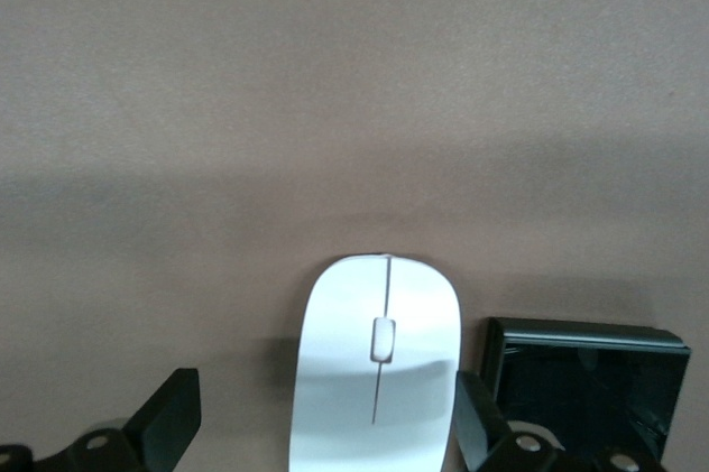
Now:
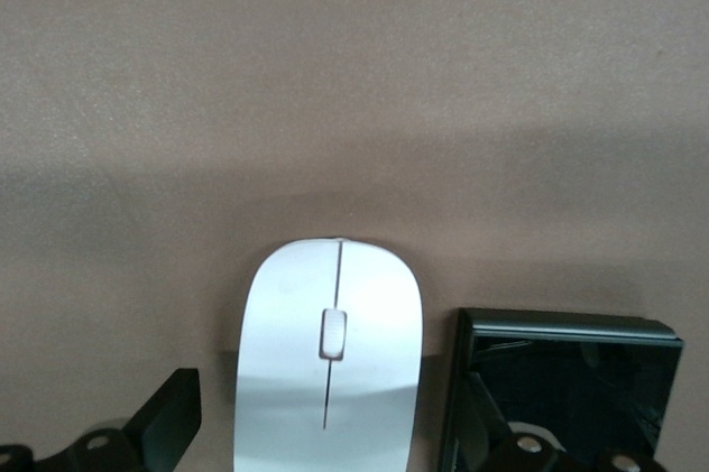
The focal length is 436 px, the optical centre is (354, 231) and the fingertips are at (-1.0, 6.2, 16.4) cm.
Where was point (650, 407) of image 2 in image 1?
[660, 410]
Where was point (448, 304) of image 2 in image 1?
[479, 313]
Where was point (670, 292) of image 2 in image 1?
[678, 304]
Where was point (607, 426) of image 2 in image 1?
[621, 426]
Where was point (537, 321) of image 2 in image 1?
[560, 329]
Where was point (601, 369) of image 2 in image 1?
[619, 374]
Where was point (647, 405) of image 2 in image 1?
[658, 408]
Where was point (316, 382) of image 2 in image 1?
[367, 382]
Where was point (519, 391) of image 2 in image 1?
[543, 393]
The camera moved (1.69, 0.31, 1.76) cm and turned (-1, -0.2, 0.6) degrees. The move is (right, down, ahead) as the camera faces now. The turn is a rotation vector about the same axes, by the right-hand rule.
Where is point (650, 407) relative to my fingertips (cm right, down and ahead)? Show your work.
In image 1: (660, 410)
Lens distortion: small, but there's too little parallax to triangulate reliably
Depth by eye: about 14.8 cm
Right of the camera = (x - centre x) * depth / focal length = (650 - 354) * 14.8 / 436 = 10.0 cm
Down from the camera = (y - centre y) * depth / focal length = (407 - 231) * 14.8 / 436 = 6.0 cm
Offset = (right, down, depth) - fingertips = (10.0, 6.0, 14.8) - (-1.0, 6.2, 16.4) = (11.0, -0.2, -1.6) cm
Between the fingers? no
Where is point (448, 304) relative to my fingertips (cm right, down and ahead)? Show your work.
In image 1: (479, 313)
Lens distortion: small
Without the rotation = (479, 313) rotated by (1, 0.2, -0.6) degrees = (481, 304)
Disparity in x = 481 - 448 = 33 px
Pixels from centre = 481 - 354 = 127 px
Depth = (focal length * move right - pixels from centre * move ahead) / disparity = (436 * 1.69 - 127 * 1.76) / 33 = (736.84 - 223.52) / 33 = 513.32 / 33 = 15.6 cm
Right of the camera = (x - centre x) * depth / focal length = (448 - 354) * 15.6 / 436 = 3.4 cm
Down from the camera = (y - centre y) * depth / focal length = (304 - 231) * 15.6 / 436 = 2.6 cm
Offset = (right, down, depth) - fingertips = (3.4, 2.6, 15.6) - (-1.0, 6.2, 16.4) = (4.4, -3.6, -0.8) cm
Between the fingers? no
